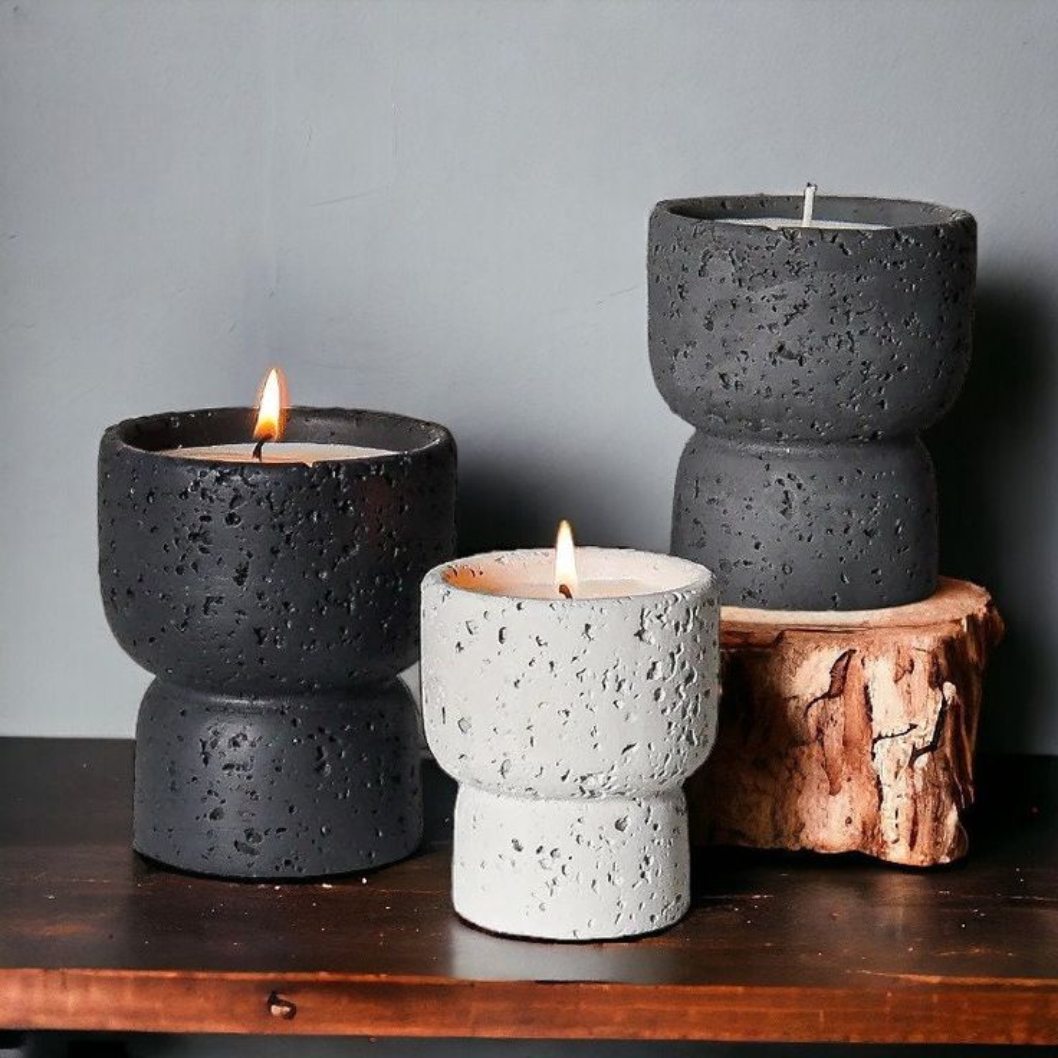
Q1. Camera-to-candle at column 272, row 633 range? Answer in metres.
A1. approximately 0.771 m

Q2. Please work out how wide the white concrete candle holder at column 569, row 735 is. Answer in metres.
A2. approximately 0.075 m

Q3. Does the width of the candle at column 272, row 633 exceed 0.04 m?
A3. yes

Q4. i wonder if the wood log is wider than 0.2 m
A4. no

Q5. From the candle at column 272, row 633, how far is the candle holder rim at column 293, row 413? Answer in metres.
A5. approximately 0.099 m

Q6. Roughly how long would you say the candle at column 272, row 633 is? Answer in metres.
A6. approximately 0.129 m

